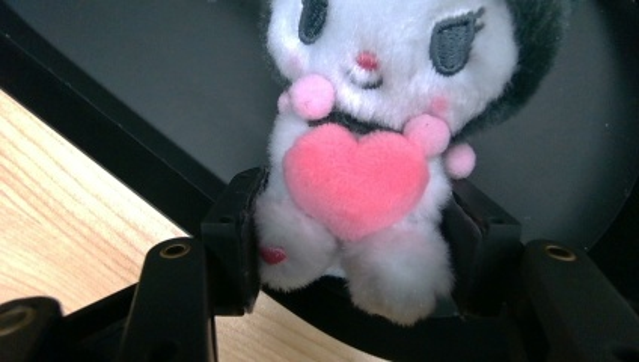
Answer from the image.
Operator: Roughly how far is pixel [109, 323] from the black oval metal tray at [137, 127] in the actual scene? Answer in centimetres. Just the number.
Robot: 8.0
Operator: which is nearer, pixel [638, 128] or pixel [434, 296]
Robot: pixel [434, 296]
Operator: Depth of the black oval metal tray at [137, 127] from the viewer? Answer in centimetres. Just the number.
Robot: 12.0
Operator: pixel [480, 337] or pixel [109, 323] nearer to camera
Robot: pixel [109, 323]
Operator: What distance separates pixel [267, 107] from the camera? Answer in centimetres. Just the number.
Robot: 11.9
